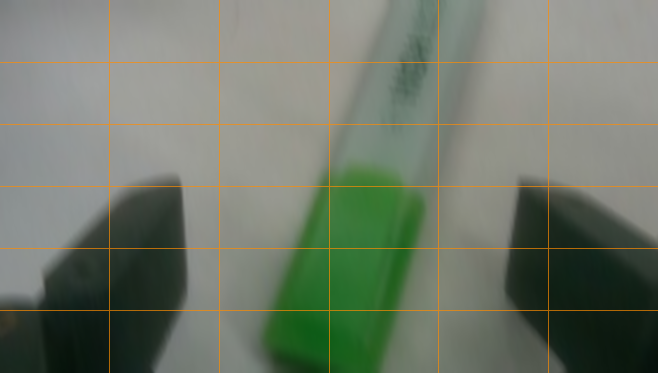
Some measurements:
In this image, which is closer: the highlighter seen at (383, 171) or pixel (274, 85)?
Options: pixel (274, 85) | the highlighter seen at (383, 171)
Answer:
the highlighter seen at (383, 171)
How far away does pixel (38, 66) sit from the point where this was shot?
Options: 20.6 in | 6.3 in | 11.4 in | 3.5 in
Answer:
6.3 in
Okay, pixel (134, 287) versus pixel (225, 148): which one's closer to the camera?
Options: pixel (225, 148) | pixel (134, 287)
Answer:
pixel (134, 287)
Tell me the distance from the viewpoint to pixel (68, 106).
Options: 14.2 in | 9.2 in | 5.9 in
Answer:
5.9 in
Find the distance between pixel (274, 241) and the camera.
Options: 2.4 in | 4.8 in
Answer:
4.8 in
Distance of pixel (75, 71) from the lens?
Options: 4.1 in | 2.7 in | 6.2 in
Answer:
6.2 in
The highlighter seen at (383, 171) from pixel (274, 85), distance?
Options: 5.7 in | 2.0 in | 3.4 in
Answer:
2.0 in
